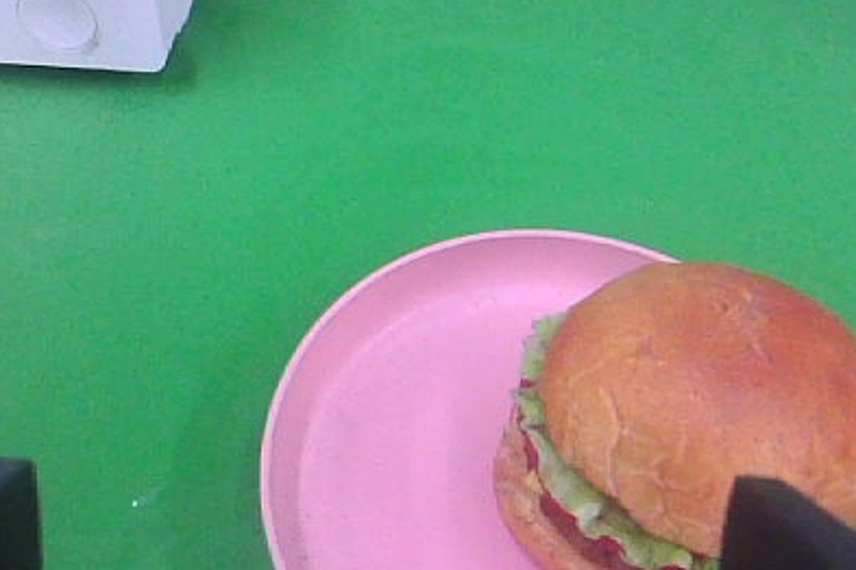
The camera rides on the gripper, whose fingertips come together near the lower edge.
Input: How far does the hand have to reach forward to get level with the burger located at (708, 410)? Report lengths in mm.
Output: 177 mm
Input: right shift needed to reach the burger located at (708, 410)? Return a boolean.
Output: true
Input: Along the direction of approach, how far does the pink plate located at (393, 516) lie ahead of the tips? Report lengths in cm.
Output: 22.9 cm
